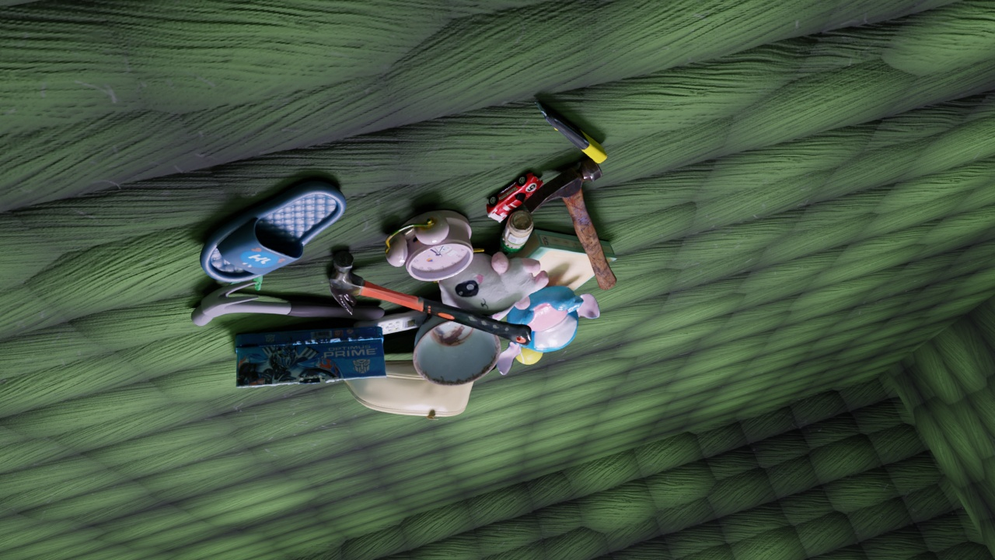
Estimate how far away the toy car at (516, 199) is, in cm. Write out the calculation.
Edge pixels: (487, 216), (534, 173)
Actual size parallel to the image plane ≈ 9.3 cm
Apparent size = sqrt((534 - 487)^2 + (216 - 173)^2) = 64 px
Focal length ≈ 710 px
Distance = focal length * actual size / apparent size = 710 * 9.3 / 64 = 103.2 cm
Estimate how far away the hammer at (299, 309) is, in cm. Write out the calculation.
Edge pixels: (191, 315), (383, 309)
Actual size parallel to the image plane ≈ 30.7 cm
Apparent size = sqrt((383 - 191)^2 + (315 - 309)^2) = 192 px
Distance = focal length * actual size / apparent size = 710 * 30.7 / 192 = 113.5 cm
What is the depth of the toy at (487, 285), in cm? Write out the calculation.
Edge pixels: (438, 284), (548, 279)
Actual size parallel to the image plane ≈ 18.1 cm
Apparent size = sqrt((548 - 438)^2 + (284 - 279)^2) = 110 px
Distance = focal length * actual size / apparent size = 710 * 18.1 / 110 = 116.8 cm
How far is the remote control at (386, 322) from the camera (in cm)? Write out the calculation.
Edge pixels: (355, 326), (423, 313)
Actual size parallel to the image plane ≈ 12.6 cm
Apparent size = sqrt((423 - 355)^2 + (326 - 313)^2) = 69 px
Distance = focal length * actual size / apparent size = 710 * 12.6 / 69 = 129.7 cm
